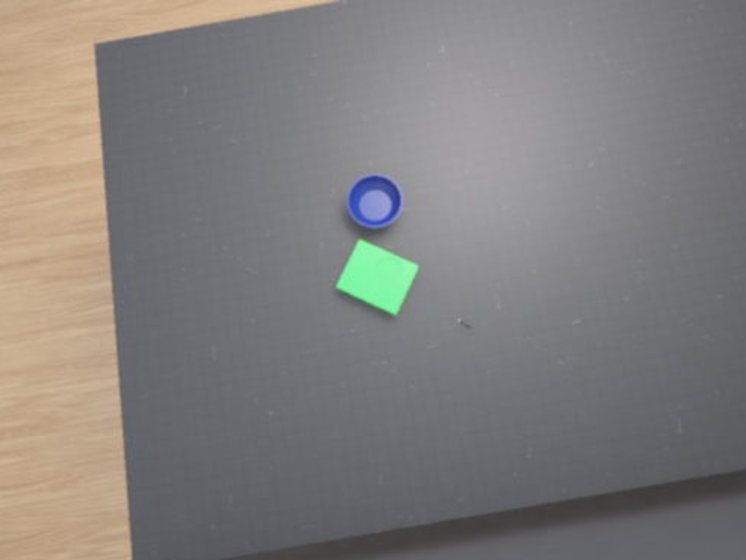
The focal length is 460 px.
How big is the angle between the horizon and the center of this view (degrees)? 79
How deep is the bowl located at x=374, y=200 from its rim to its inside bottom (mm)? 26
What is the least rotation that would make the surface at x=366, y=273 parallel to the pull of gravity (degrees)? 90
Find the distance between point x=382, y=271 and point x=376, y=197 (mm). 153
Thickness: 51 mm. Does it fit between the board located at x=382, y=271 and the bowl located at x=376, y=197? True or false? false
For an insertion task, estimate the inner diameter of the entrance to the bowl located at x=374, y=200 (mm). 100
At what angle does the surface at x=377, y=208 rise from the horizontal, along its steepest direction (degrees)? 0
